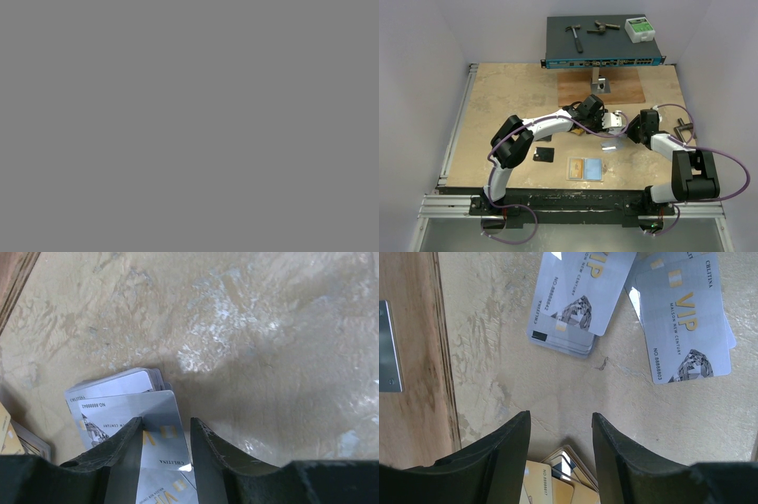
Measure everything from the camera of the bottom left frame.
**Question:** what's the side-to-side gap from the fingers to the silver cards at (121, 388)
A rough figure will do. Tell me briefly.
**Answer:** Roughly 31 mm to the left.

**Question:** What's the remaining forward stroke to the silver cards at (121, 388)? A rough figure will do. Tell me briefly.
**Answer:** 21 mm ahead.

